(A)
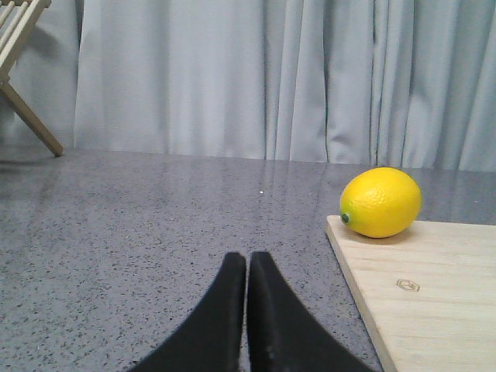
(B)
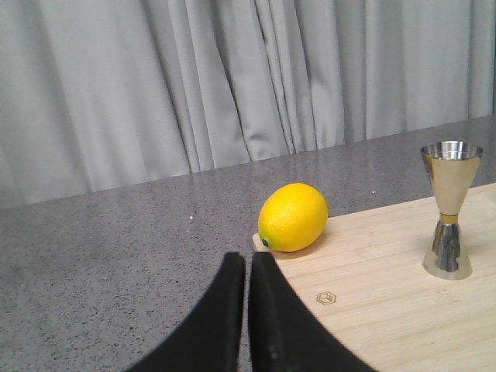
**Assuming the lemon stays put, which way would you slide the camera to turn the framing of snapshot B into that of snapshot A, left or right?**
left

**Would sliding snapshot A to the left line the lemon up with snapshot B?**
yes

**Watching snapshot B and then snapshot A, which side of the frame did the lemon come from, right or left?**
left

